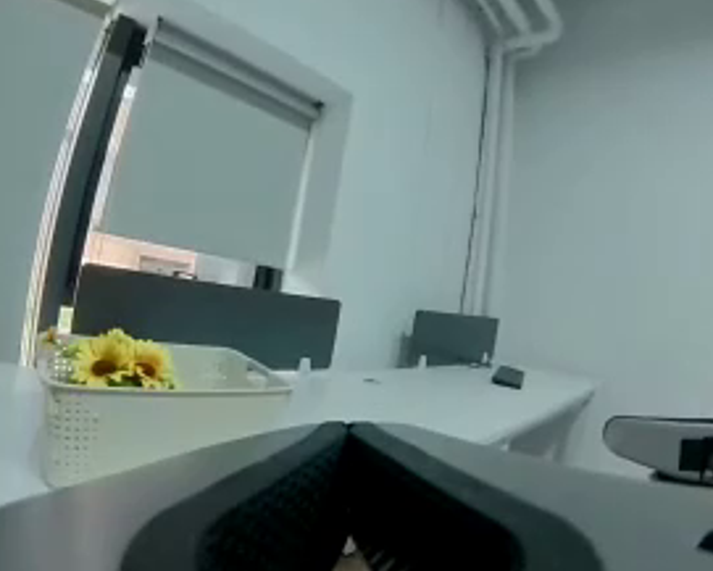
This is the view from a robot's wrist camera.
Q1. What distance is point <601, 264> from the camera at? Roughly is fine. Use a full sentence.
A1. Point <601, 264> is at a depth of 199 cm.

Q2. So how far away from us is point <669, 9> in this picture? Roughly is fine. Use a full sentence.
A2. Point <669, 9> appears at a camera distance of 171 cm.

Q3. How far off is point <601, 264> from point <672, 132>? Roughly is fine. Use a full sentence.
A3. Point <672, 132> and point <601, 264> are 83 cm apart.

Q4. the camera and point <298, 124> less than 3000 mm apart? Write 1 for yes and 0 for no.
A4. 1

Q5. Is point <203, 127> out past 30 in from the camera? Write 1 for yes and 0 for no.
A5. 1

